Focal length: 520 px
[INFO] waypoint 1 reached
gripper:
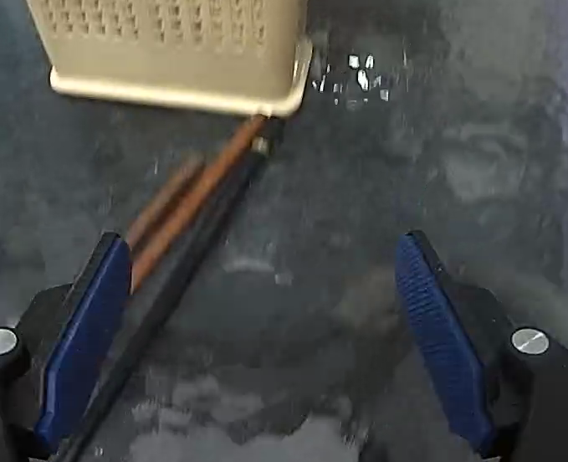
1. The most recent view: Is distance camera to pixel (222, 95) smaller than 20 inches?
yep
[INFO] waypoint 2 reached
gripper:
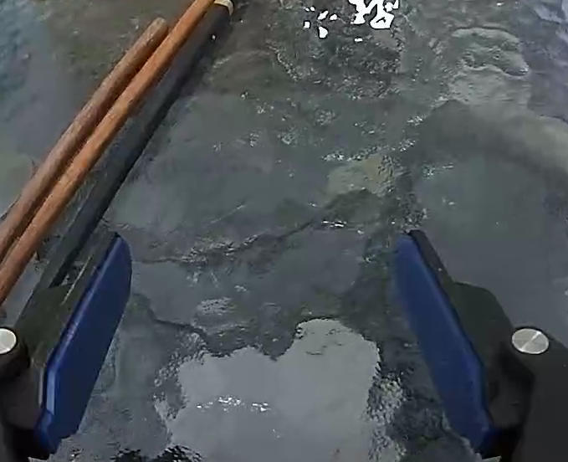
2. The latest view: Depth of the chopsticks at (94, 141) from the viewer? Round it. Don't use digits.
seven inches
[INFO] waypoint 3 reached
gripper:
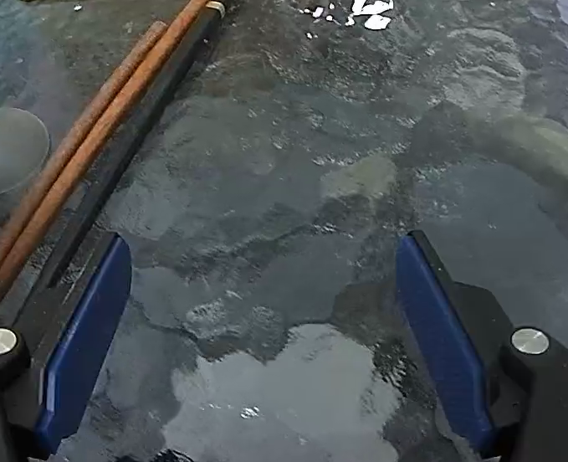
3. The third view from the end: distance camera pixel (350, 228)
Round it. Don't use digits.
eight inches
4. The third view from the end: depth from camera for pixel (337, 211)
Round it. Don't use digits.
eight inches
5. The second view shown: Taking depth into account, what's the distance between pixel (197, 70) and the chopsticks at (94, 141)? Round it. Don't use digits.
two inches
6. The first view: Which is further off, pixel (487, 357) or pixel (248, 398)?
pixel (248, 398)
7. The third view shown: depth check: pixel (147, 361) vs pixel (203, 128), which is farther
pixel (203, 128)
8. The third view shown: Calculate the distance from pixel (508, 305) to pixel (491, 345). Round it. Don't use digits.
two inches
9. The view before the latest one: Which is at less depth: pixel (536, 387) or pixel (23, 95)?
pixel (536, 387)
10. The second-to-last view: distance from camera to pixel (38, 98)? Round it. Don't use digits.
seven inches
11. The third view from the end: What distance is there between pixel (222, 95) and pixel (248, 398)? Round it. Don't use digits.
five inches
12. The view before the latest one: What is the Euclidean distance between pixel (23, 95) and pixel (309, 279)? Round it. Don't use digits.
six inches
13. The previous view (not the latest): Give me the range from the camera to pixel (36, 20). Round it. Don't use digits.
nine inches
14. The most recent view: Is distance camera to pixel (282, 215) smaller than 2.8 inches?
nope
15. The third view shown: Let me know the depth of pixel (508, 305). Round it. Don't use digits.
five inches
